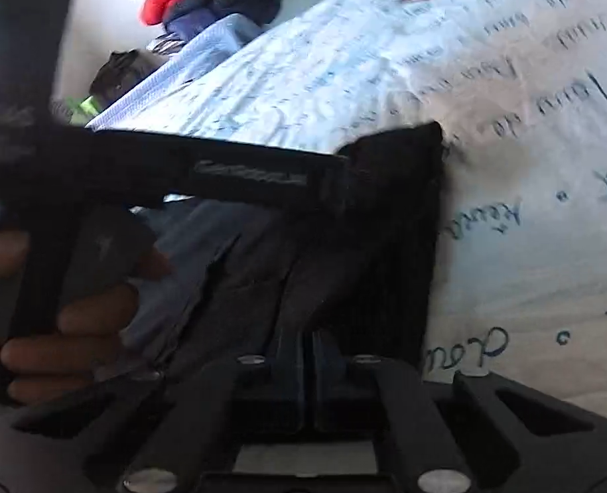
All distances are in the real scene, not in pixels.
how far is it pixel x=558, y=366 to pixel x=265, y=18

about 81.8 inches

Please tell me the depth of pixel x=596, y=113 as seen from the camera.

about 6.8 inches

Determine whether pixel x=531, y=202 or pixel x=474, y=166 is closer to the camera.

pixel x=531, y=202

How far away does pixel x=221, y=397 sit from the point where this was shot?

about 3.2 inches

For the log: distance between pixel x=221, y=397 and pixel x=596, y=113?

about 7.1 inches

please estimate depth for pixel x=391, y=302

about 6.3 inches

